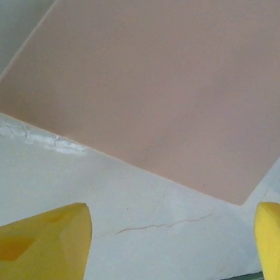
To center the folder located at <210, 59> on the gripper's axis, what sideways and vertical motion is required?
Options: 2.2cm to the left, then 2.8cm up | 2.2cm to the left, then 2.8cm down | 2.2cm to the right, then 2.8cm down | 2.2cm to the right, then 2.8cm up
2.2cm to the right, then 2.8cm up
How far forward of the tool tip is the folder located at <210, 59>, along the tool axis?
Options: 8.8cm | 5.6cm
8.8cm
